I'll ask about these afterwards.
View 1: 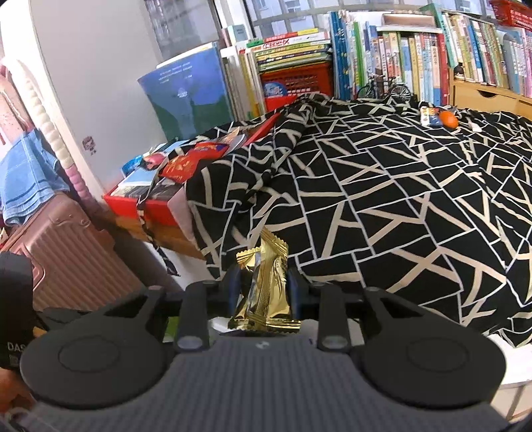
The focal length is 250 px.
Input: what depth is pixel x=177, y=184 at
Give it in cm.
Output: Pixel x=177, y=184 sits about 40.9cm away.
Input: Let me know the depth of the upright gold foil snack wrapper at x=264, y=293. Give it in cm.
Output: Looks like 12.1cm.
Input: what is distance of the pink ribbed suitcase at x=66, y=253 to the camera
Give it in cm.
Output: The pink ribbed suitcase at x=66, y=253 sits about 36.6cm away.
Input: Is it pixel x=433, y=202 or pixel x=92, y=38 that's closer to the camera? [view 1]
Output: Going with pixel x=433, y=202.
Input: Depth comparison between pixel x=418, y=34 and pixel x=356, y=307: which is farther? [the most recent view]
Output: Pixel x=418, y=34 is the more distant one.
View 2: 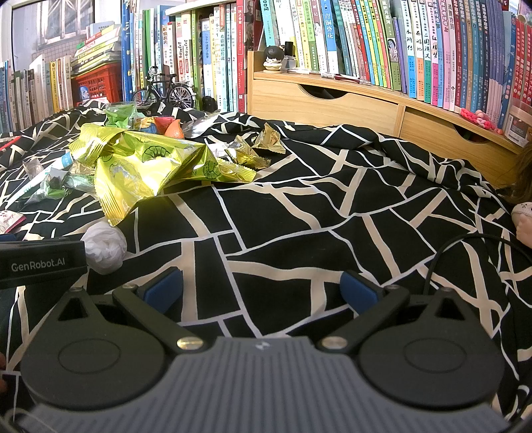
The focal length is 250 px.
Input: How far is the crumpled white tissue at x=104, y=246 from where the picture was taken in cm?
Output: Somewhere near 14.1cm.
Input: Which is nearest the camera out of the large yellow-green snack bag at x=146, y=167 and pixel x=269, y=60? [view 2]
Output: The large yellow-green snack bag at x=146, y=167 is nearer the lens.
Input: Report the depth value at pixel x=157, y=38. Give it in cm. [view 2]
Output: Roughly 40.9cm.
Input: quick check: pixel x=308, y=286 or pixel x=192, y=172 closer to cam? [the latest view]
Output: It's pixel x=308, y=286.
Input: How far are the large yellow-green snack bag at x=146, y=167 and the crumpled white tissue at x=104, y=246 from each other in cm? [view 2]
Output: Straight line: 7.2cm.
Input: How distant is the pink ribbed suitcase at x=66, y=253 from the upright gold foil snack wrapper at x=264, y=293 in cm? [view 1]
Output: That's roughly 45.7cm.
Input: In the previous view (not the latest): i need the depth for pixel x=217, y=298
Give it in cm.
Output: 8.9cm from the camera.
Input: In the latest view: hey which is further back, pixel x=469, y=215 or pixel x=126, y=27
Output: I'd go with pixel x=126, y=27.
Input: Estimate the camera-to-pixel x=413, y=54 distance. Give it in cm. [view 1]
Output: Close to 51.1cm.
